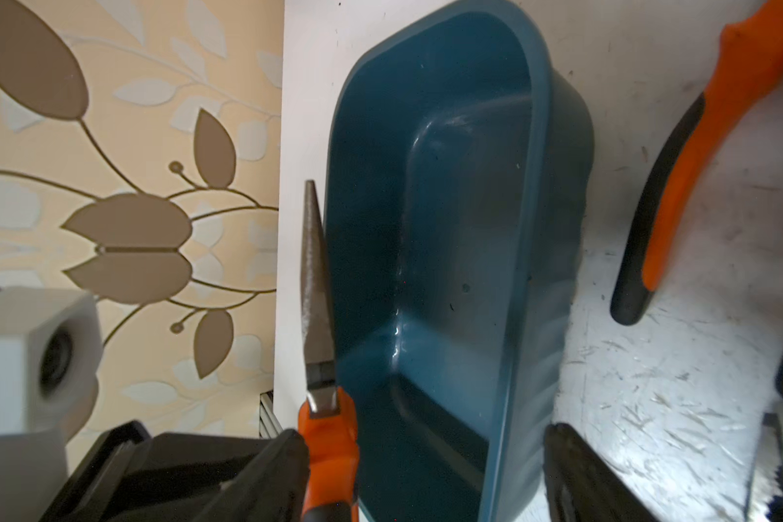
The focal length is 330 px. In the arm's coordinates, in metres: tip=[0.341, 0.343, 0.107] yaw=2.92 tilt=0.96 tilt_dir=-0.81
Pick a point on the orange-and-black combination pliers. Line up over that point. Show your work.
Orange-and-black combination pliers: at (760, 43)
Spot straight below the gripper: (503, 411)
Error right in the picture ~ 0.063 m
Error up in the picture ~ 0.114 m
Picture right, in the arm's axes = (cos(yaw), sin(yaw)) = (cos(2.92), sin(2.92)) = (-0.976, 0.220)
Picture up, in the arm's axes = (-sin(yaw), cos(yaw)) = (-0.220, -0.976)
Move = error right * picture right + error up * picture up = 0.063 * (-0.976, 0.220) + 0.114 * (-0.220, -0.976) = (-0.087, -0.097) m
Goal = tip + move = (0.341, 0.343) + (-0.087, -0.097) = (0.254, 0.246) m
Length of the move = sqrt((-0.087)**2 + (-0.097)**2) = 0.130 m
Lined up before moving (within 0.02 m)? 0.130 >= 0.02, so no
